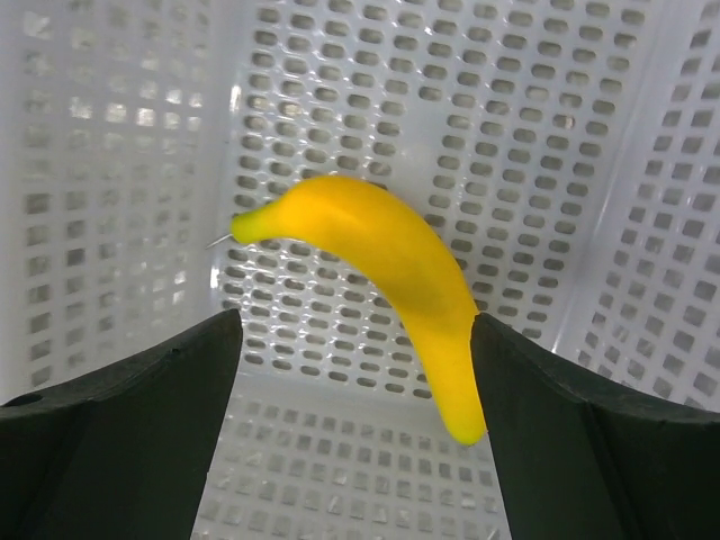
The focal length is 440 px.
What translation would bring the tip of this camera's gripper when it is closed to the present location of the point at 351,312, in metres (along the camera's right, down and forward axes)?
(-0.004, 0.005, 0.084)

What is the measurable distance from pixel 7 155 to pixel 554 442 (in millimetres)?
164

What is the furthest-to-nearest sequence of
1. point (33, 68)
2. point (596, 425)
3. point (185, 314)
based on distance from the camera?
point (185, 314), point (33, 68), point (596, 425)

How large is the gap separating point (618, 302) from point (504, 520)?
4.44 inches

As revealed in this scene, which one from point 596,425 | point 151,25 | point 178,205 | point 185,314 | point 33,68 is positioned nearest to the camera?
point 596,425

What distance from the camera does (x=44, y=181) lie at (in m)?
0.14

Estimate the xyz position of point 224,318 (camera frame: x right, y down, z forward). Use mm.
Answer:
(-44, 16, 135)

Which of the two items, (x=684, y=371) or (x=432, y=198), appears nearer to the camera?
(x=684, y=371)

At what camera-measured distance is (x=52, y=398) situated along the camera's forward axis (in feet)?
0.25

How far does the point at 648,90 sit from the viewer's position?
0.20 meters

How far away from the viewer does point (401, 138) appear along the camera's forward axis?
209 mm

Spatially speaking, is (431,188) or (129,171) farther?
(431,188)

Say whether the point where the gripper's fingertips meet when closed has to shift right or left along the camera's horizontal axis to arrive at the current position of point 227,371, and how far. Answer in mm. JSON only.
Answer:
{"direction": "left", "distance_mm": 38}

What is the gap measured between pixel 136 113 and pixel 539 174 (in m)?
0.18

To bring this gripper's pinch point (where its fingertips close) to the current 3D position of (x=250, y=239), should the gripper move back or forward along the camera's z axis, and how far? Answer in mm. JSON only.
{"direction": "forward", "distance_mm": 64}

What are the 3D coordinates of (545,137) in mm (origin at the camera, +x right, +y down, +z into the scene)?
(83, -61, 206)

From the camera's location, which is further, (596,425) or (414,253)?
(414,253)

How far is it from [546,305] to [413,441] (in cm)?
9.9

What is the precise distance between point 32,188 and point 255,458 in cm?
14.6

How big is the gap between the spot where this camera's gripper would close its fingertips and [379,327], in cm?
8.7

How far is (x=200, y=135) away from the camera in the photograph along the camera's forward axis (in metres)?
0.20

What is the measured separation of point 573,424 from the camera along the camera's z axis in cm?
7.3

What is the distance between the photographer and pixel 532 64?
0.649 feet

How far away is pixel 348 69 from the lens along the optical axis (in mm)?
202

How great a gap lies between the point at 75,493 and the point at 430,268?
14.4 centimetres

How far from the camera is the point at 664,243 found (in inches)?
7.14

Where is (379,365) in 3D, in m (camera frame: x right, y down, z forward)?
(0.006, 0.053, 0.240)
